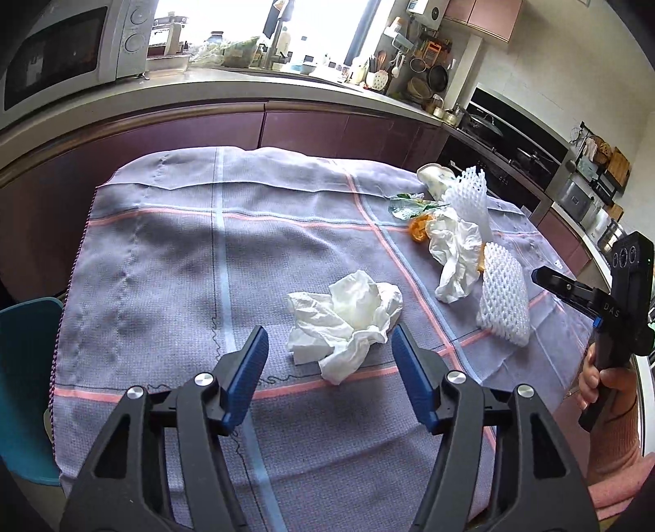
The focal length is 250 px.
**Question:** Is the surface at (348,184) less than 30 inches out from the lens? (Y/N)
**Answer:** Y

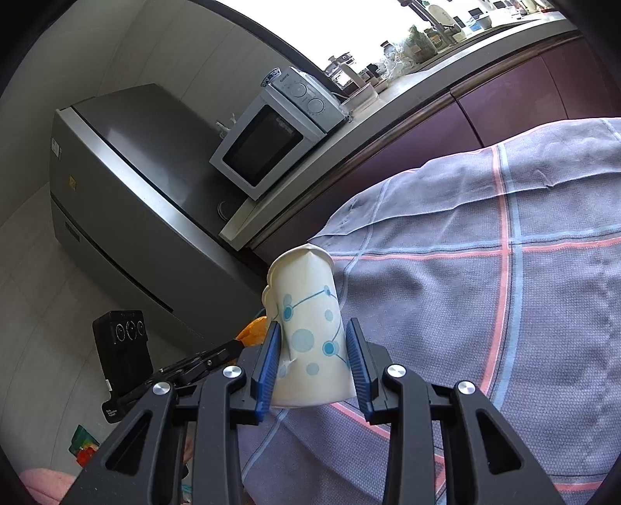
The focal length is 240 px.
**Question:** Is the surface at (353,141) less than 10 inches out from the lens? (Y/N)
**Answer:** N

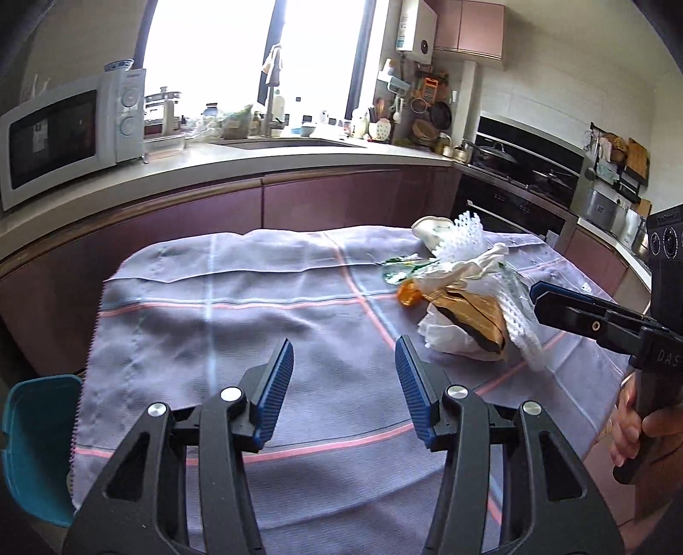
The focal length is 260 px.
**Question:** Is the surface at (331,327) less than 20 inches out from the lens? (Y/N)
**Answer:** Y

